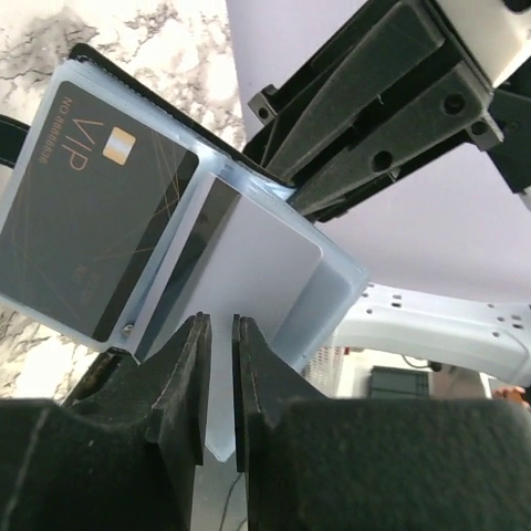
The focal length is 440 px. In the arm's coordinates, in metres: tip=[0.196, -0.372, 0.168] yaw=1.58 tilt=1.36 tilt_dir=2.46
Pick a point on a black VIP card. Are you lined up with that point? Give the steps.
Black VIP card: at (103, 181)
Where the gripper would land, going straight down: (77, 318)
Error right in the image ≈ -0.011 m (measured in the arm's xy plane; from this camera angle, the point appears right of the landing spot)
Error up in the image ≈ 0.050 m
Image right, in the arm's axes = (cos(yaw), sin(yaw)) = (cos(1.58), sin(1.58)) = (-0.009, 1.000)
Image up, in the arm's axes = (-sin(yaw), cos(yaw)) = (-1.000, -0.009)
Move = error right × image right + error up × image up = -0.011 × (-0.009, 1.000) + 0.050 × (-1.000, -0.009) = (-0.050, -0.011) m
Target = tip + move = (0.196, -0.372) + (-0.050, -0.011) = (0.146, -0.383) m
Length of the move = √((-0.050)² + (-0.011)²) = 0.051 m
Lined up (within 0.02 m)? 0.051 ≥ 0.02, so no
